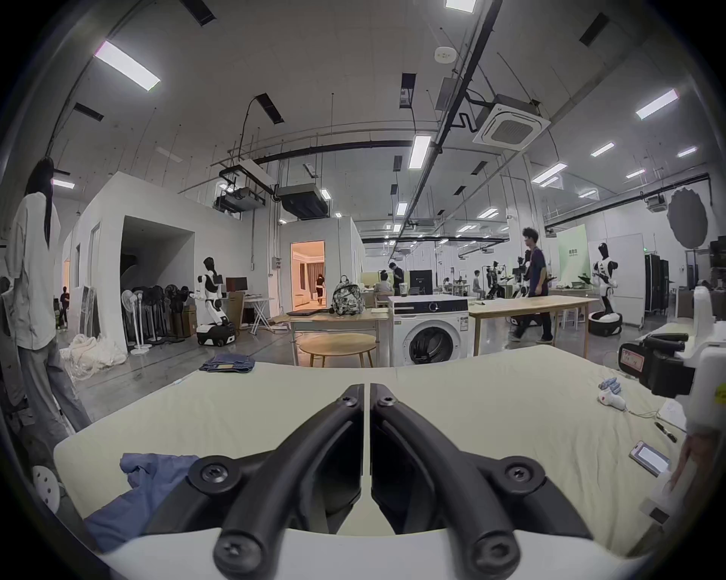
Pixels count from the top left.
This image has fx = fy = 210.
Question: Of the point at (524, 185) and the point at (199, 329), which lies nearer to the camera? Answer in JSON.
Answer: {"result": "point at (199, 329)"}

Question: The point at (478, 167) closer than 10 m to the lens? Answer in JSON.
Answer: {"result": true}

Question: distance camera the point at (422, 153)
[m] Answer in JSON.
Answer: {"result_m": 3.46}

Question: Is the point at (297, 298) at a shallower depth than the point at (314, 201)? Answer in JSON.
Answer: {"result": false}

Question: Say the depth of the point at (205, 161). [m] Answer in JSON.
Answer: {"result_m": 4.96}

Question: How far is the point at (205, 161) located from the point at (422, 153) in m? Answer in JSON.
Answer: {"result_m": 6.67}

